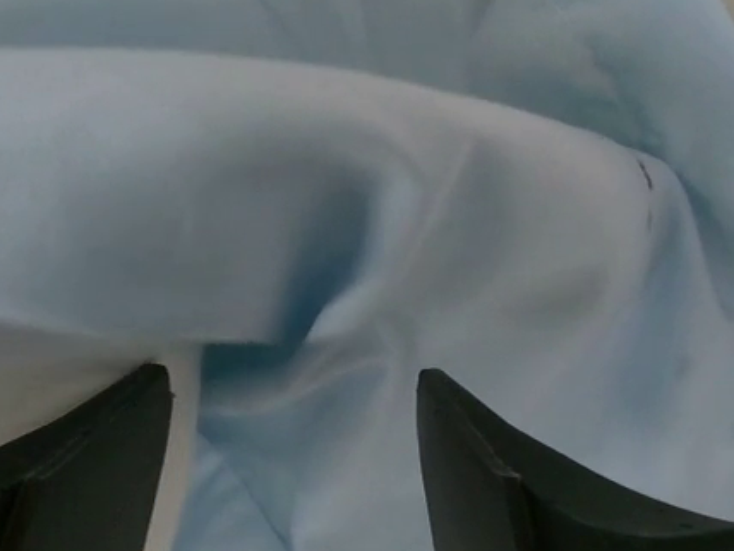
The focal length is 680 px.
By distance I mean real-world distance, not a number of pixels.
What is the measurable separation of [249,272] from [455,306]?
0.061 m

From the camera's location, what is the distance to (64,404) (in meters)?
0.122

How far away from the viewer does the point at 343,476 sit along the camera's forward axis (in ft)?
0.615

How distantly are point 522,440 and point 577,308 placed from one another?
80 mm

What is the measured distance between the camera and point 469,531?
10.1 cm

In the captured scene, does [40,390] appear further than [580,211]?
No

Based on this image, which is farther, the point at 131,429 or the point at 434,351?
the point at 434,351

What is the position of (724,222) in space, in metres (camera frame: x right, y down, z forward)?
(0.092, -0.014, 0.182)

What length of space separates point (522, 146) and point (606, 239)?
0.035m

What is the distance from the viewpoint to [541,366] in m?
0.181

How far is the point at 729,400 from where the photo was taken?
185 millimetres

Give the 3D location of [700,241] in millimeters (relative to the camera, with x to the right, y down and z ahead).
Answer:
(87, -9, 184)

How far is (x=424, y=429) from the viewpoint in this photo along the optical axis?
5.60 inches

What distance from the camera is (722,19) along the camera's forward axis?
6.76 inches

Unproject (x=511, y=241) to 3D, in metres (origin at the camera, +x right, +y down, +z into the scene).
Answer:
(0.033, -0.008, 0.158)

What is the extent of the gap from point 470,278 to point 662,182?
0.191 feet

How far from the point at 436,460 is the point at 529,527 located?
0.178ft

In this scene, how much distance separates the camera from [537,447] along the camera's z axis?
0.101 meters

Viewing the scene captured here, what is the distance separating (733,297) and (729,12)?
0.071 metres

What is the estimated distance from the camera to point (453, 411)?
0.116 meters

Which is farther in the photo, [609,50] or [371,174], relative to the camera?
[609,50]
